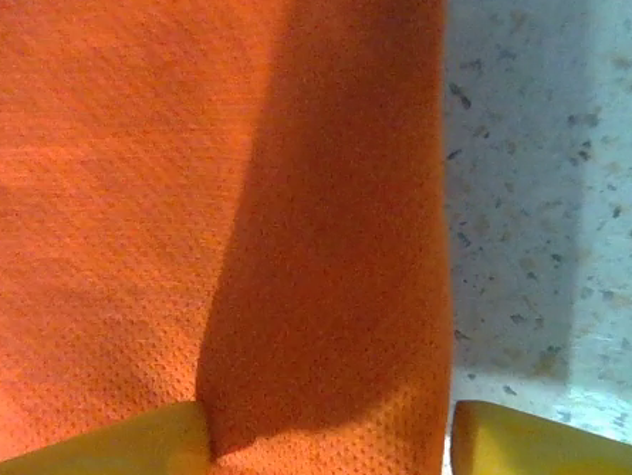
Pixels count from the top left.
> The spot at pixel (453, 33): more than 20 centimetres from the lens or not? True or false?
False.
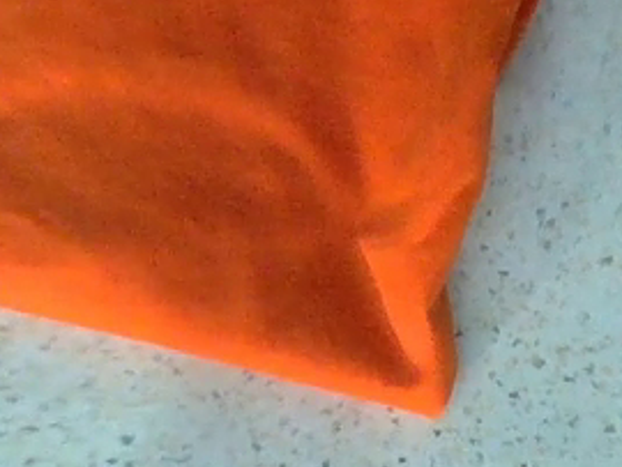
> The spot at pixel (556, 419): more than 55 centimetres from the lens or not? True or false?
False.
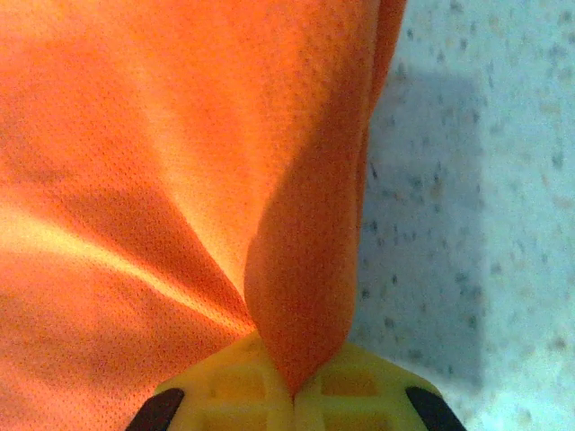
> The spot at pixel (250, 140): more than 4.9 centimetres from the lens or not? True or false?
True.
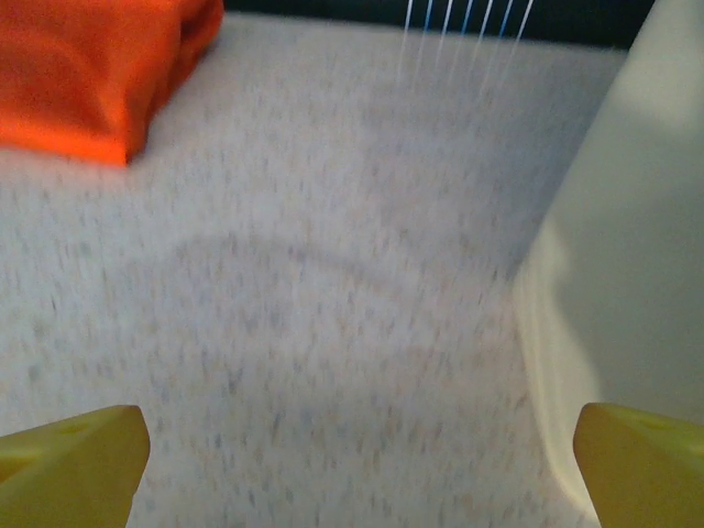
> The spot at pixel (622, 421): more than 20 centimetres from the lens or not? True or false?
False.
